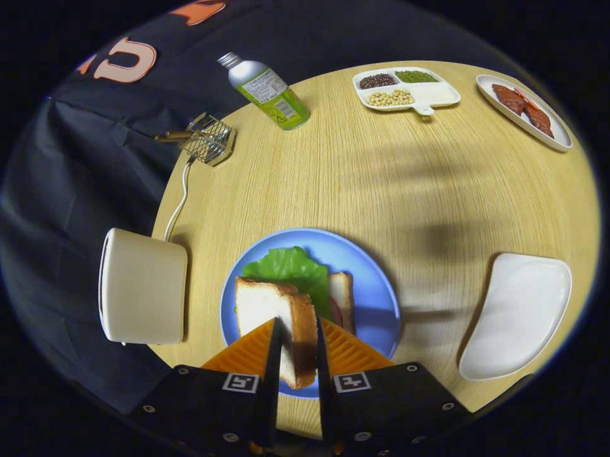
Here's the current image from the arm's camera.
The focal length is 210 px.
Which is the closer of the two, the blue plate @ <372, 292> or the toaster @ <143, 285>?
Answer: The blue plate.
Checking: how far is the wooden tabletop @ <394, 171> from my camera right now?
Answer: 212 mm.
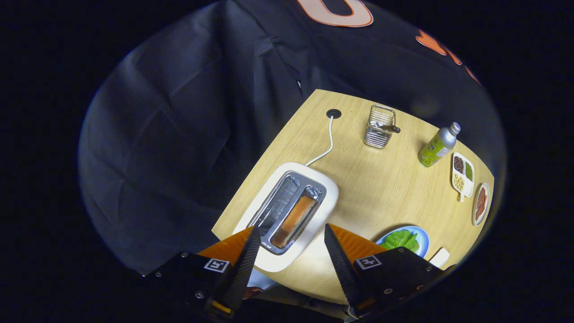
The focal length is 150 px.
Which is the closer of the two, point <167, 165> or the tabletop @ <371, 179>?
Answer: The tabletop @ <371, 179>.
Checking: how far is point <175, 150> from my camera right now?
Answer: 454 mm.
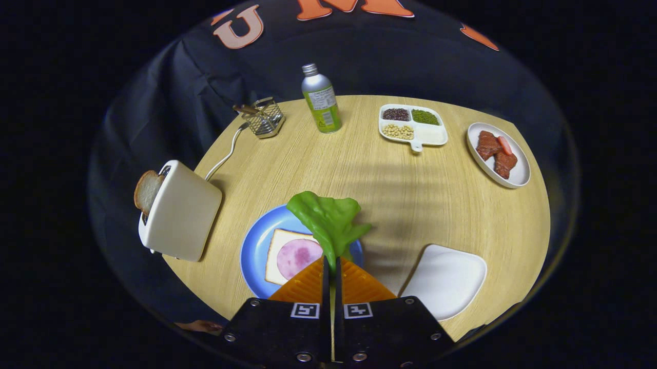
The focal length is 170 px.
Which is the closer of the two, the green label @ <321, 100> or the bare white tray @ <447, 279>?
Answer: The bare white tray.
Checking: how far is point <294, 74> from my camera right now?
Answer: 532 mm.
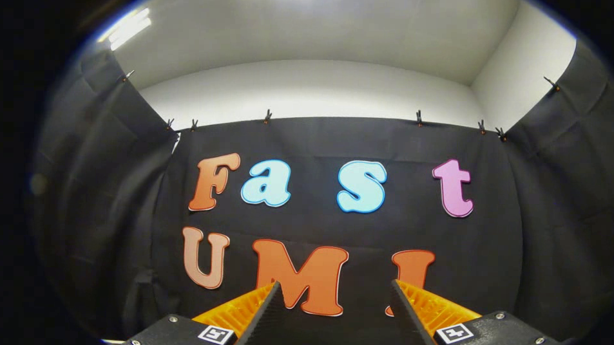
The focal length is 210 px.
Checking: how far is point <268, 188> from my camera right now?
Answer: 841 mm.
